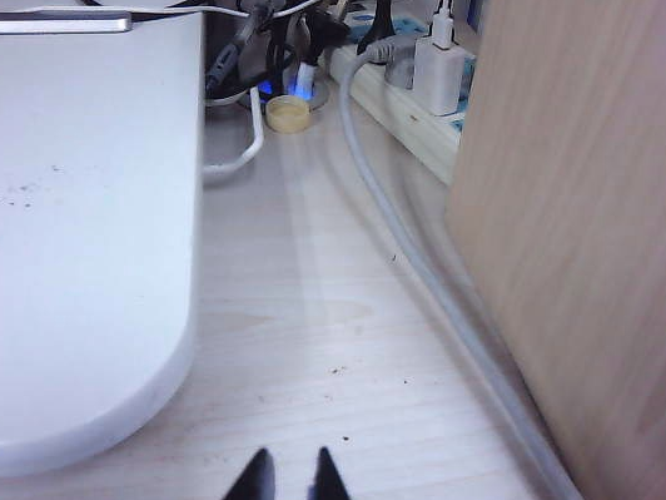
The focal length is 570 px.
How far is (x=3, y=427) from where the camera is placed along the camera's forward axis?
17.2cm

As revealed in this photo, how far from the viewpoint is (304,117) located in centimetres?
42.0

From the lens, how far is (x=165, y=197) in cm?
25.8

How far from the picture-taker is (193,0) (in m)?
0.443

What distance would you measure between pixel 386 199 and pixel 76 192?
6.59 inches

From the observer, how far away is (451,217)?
1.066 ft

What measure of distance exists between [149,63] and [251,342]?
0.660 feet

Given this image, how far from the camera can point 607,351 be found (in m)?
0.196

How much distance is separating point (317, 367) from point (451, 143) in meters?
0.171

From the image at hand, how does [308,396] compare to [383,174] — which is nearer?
[308,396]

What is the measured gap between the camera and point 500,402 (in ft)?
0.832

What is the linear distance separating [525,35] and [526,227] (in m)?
0.079

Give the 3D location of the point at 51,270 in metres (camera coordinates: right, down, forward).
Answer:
(-0.107, 0.007, 0.221)

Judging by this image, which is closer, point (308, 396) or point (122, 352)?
point (122, 352)

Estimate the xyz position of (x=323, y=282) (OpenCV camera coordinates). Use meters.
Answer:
(-0.005, 0.017, 0.305)

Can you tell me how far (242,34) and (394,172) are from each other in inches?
6.17

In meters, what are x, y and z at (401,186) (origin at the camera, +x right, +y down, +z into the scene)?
(0.045, -0.042, 0.370)

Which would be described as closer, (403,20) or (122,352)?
(122,352)

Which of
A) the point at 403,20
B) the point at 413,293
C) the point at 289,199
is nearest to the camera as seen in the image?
the point at 413,293

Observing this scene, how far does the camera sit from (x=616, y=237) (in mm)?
185

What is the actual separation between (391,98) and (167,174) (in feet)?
0.629

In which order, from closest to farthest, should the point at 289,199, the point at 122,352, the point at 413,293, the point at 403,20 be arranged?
the point at 122,352, the point at 413,293, the point at 289,199, the point at 403,20

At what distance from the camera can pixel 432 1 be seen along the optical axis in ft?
1.738
